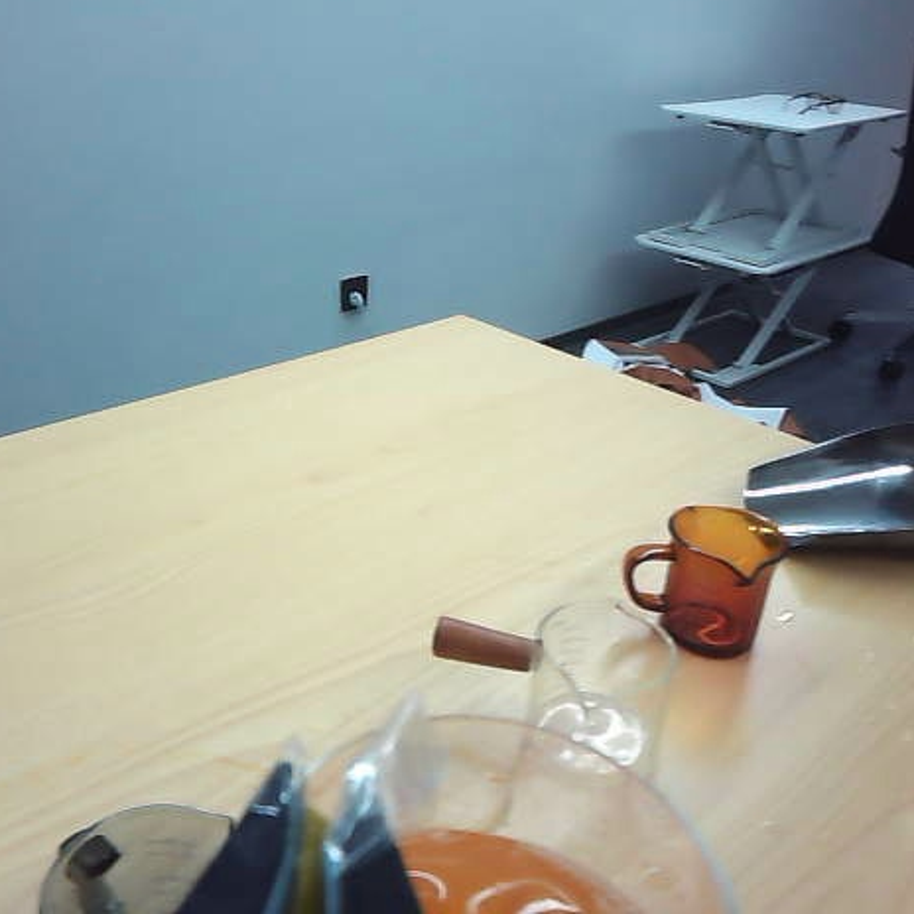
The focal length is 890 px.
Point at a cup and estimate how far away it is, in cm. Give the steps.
Position in the image: (725, 550)
Edges: (673, 637), (724, 506)
Size in pixels = √((724 − 673)² + (637 − 506)²) = 141 px
Actual size ≈ 7.5 cm
Distance from the camera = focal length × actual size ÷ size in pixels = 890 × 7.5 ÷ 141 = 47.3 cm
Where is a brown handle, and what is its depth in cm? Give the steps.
Position in the image: (467, 643)
Edges: (435, 635), (537, 655)
Size in pixels = √((537 − 435)² + (655 − 635)²) = 104 px
Actual size ≈ 4.7 cm
Distance from the camera = focal length × actual size ÷ size in pixels = 890 × 4.7 ÷ 104 = 40.2 cm
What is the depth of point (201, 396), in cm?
73.7
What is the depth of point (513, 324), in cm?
270.7
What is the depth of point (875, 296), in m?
3.41
